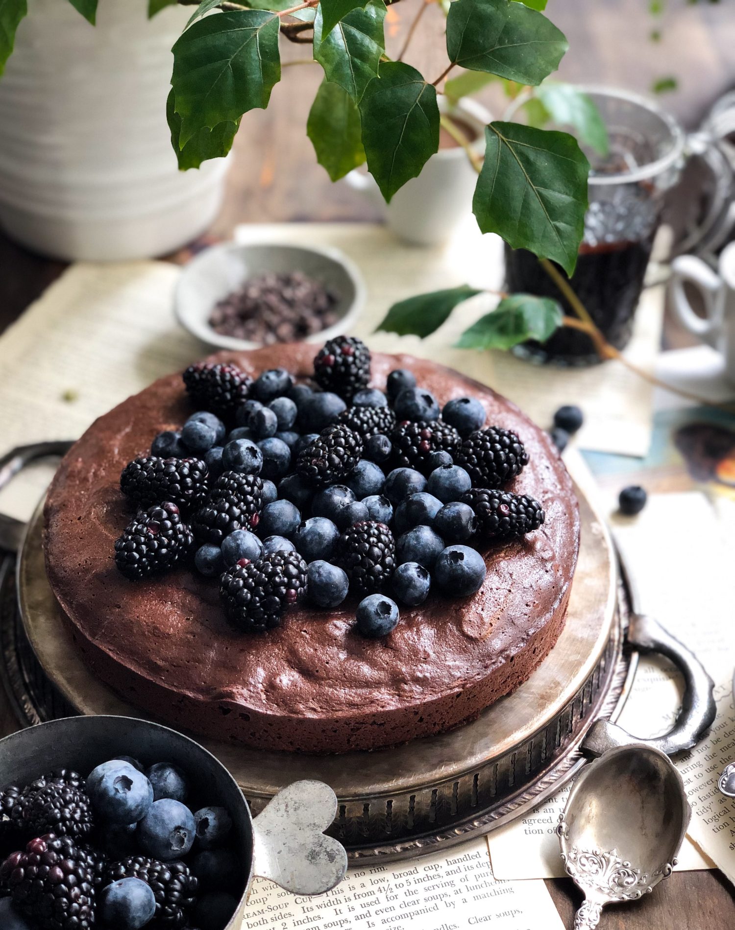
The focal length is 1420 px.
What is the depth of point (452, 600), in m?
0.570
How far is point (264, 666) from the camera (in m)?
0.553
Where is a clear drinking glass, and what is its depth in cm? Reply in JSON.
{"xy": [608, 226], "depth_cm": 74.9}
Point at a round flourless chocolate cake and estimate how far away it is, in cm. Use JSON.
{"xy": [309, 641], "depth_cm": 55.7}
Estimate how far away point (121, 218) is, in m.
0.814
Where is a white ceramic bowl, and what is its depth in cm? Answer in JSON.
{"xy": [257, 262], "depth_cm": 80.9}
